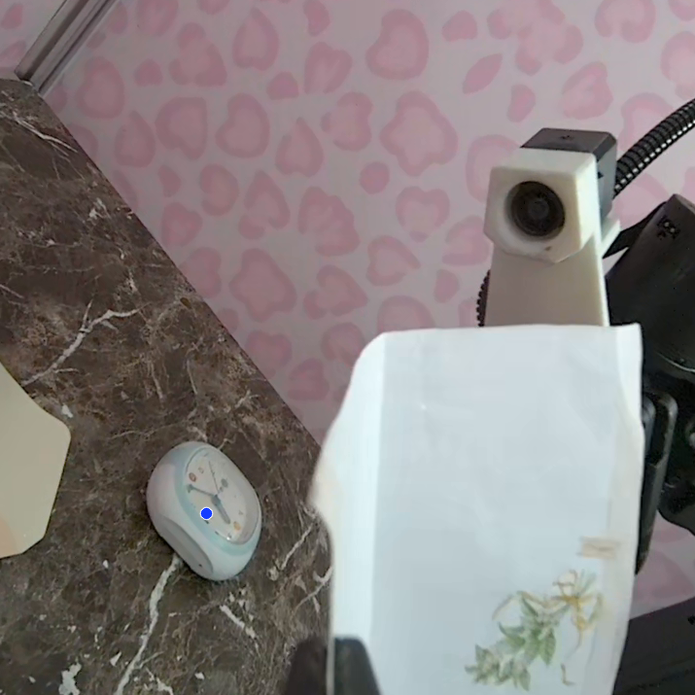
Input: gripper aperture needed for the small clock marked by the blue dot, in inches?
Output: 4 in
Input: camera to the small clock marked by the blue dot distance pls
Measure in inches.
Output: 20 in
